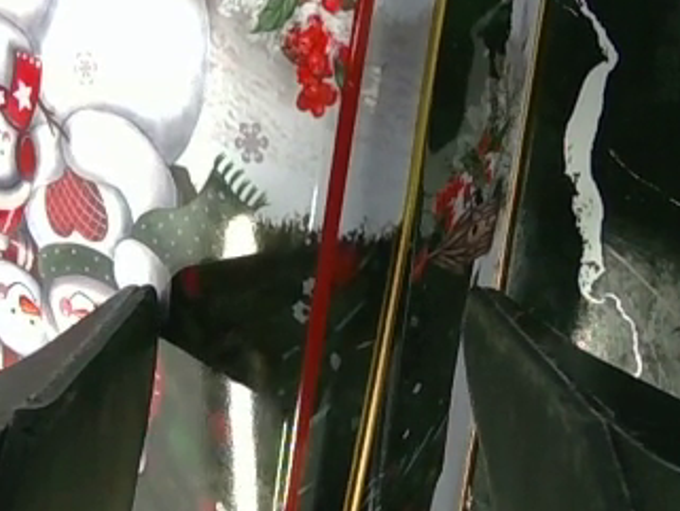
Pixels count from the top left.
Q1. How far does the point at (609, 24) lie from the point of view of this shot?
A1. 6.0 in

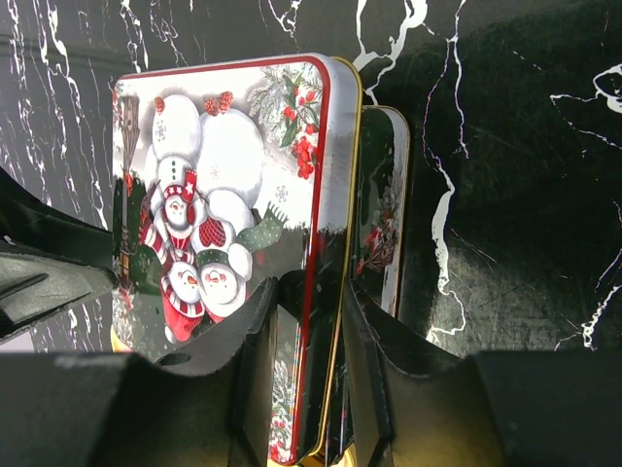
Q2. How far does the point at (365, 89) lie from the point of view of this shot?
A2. 7.2 in

